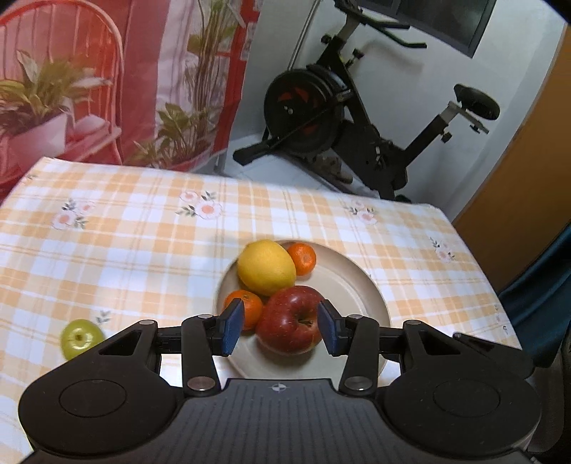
Depth of pixel x=299, y=141 minus depth of pixel x=294, y=72? Tell me briefly.

Roughly 201 millimetres.

Which sits closer to the camera, pixel x=77, y=407 or pixel x=169, y=293, in this frame? Answer in a sentence.

Pixel x=77, y=407 is the nearer one.

delta depth pixel x=450, y=165 vs pixel x=83, y=81? Tell me briefly.

Roughly 784 millimetres.

